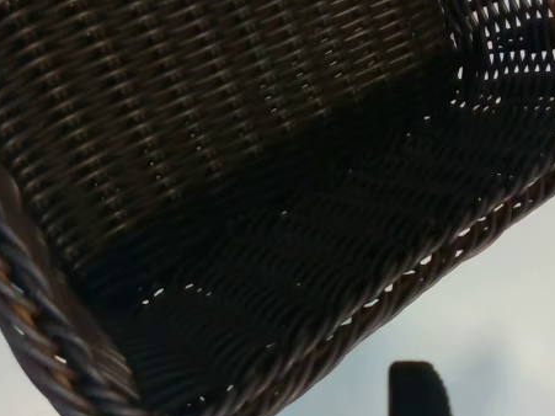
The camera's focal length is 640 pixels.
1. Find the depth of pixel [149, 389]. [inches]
approx. 8.7 inches
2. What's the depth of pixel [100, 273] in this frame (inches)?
approx. 11.3 inches
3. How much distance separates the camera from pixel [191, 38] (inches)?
approx. 11.8 inches
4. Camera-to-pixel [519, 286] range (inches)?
approx. 18.5 inches
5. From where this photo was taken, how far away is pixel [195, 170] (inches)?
approx. 12.1 inches
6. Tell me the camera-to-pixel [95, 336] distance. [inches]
approx. 8.6 inches
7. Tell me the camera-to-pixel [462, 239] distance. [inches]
approx. 10.7 inches
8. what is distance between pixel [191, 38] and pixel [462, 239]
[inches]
approx. 6.1 inches
